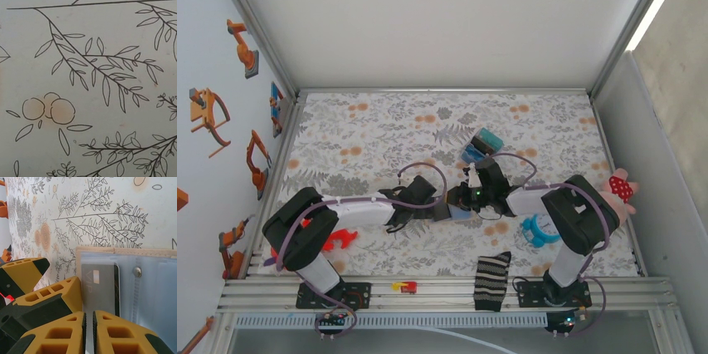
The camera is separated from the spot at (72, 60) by 4 inches.
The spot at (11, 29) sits 4 inches from the camera.
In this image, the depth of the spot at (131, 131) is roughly 4 inches.
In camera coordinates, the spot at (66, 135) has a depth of 4 inches.
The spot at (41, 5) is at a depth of 4 inches.
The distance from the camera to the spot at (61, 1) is 4 inches.
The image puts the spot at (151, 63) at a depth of 4 inches.
